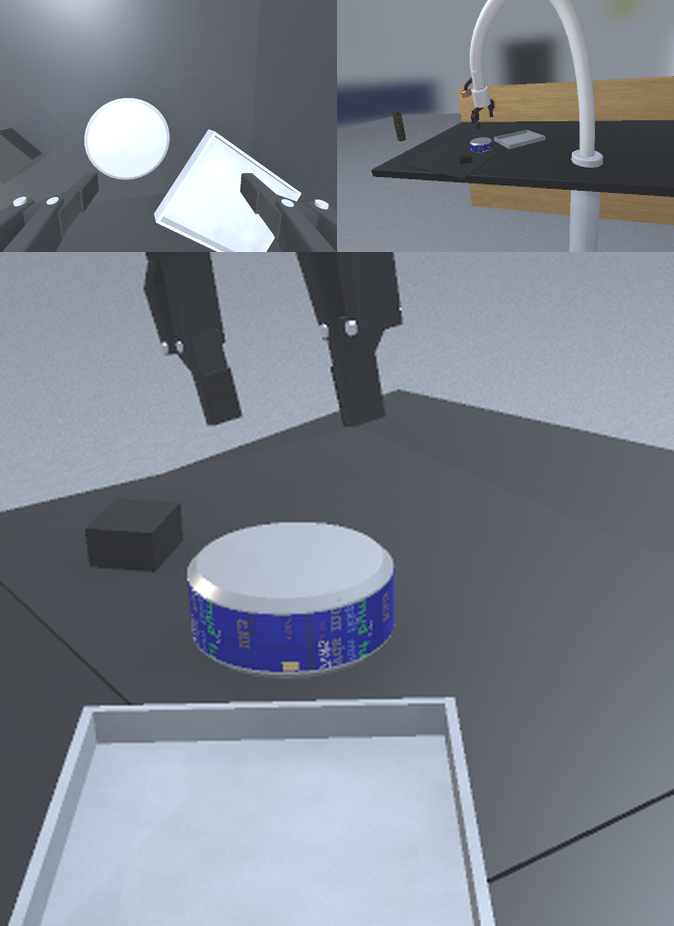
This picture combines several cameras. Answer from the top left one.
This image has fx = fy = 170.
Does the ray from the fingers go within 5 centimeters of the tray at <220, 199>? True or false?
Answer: false
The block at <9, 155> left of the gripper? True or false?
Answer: true
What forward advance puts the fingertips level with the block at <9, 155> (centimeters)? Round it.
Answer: 5
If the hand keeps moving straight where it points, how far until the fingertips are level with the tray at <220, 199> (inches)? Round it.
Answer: 4
